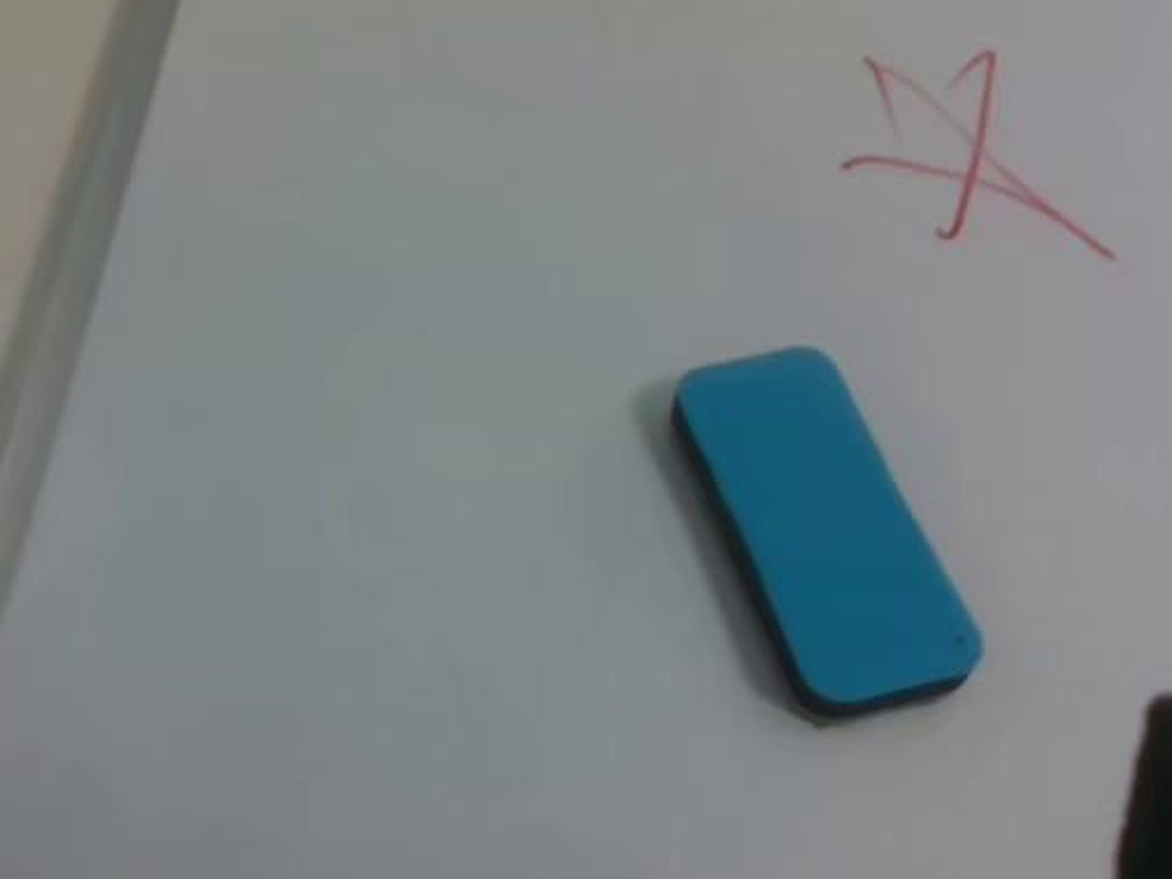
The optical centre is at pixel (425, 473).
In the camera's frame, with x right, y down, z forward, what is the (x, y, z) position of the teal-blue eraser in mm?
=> (96, 33, 307)
